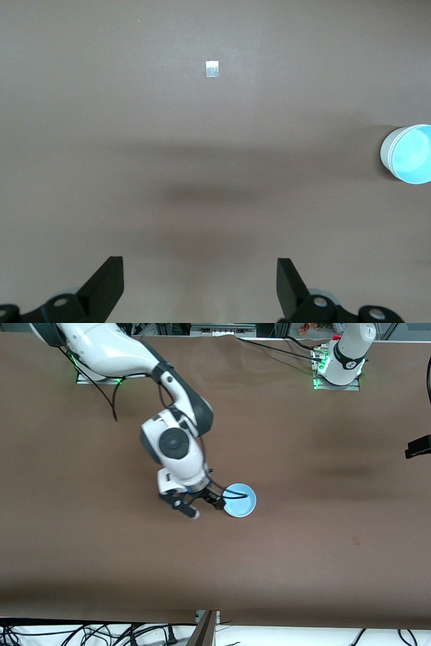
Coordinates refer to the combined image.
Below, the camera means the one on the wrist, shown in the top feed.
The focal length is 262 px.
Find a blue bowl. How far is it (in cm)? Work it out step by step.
Pixel: (411, 154)
Endpoints: (405, 127), (405, 181)
Size in the image = 181 − 127 = 54 px
Actual size ≈ 11.3 cm
Depth = focal length × actual size ÷ size in the image = 262 × 11.3 ÷ 54 = 54.8 cm
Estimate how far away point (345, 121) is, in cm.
54.1
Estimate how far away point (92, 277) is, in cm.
12.4
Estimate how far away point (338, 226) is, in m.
0.60
